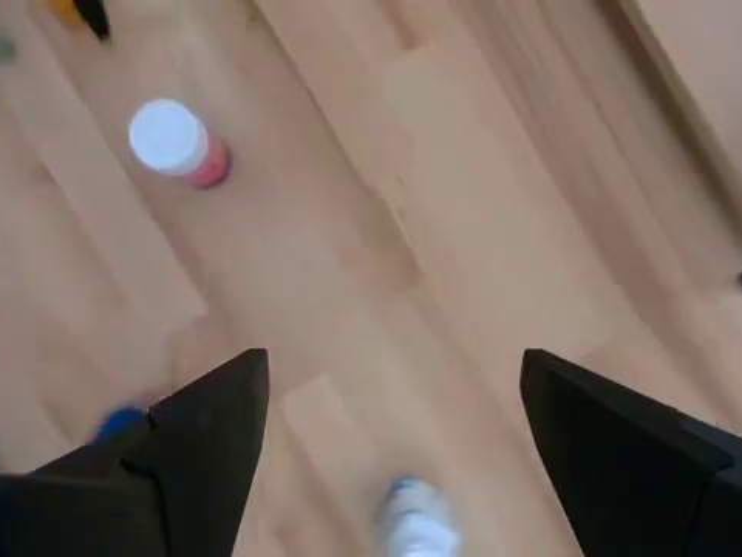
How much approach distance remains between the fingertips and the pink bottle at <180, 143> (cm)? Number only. 19
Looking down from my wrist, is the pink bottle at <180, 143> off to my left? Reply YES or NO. YES
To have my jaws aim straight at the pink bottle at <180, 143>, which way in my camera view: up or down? up
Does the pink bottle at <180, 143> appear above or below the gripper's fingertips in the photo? above
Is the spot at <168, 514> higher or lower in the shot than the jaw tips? lower
